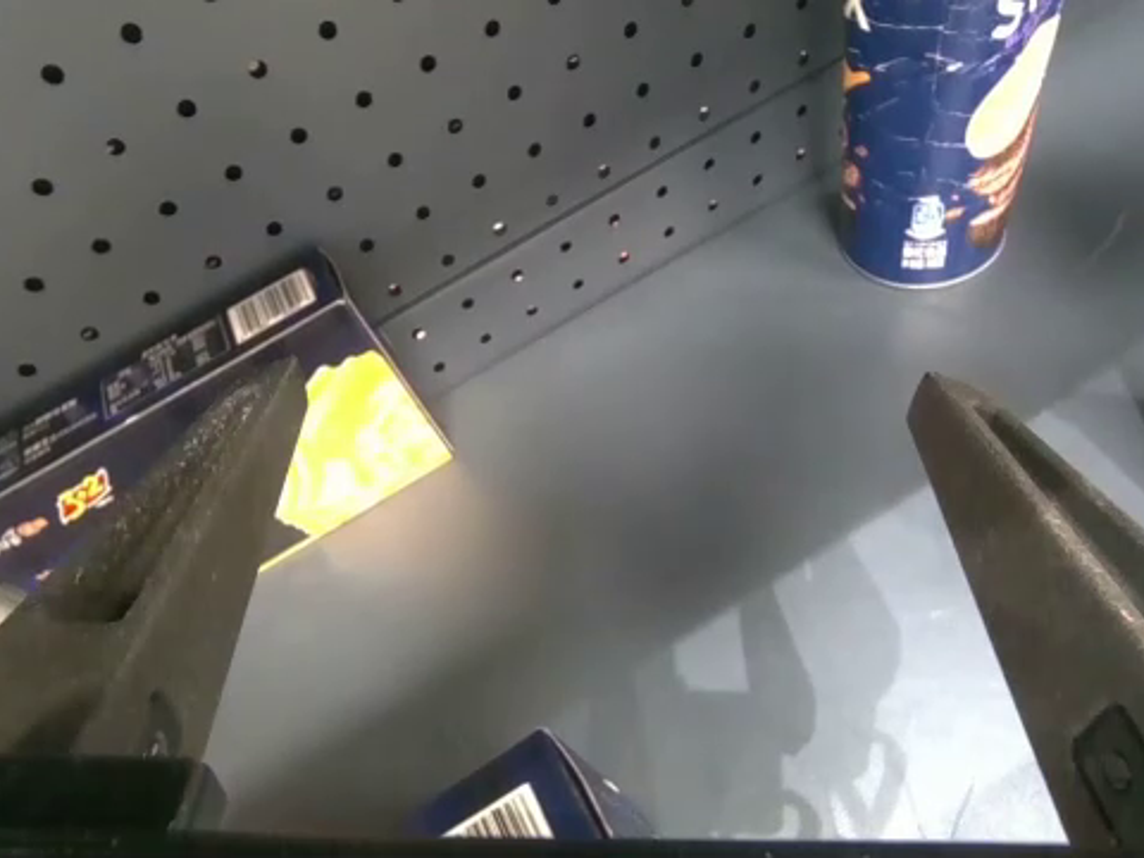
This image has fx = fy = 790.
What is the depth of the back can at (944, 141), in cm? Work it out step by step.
Physical span ≈ 6.5 cm
Endpoints: (841, 136), (1027, 146)
Span in pixels = sqrt((1027 - 841)^2 + (146 - 136)^2) = 186 px
Depth = focal length * physical span / span in pixels = 790 * 6.5 / 186 = 27.6 cm
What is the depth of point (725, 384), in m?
0.332
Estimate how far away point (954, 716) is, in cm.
24.6
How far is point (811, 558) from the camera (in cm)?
28.3
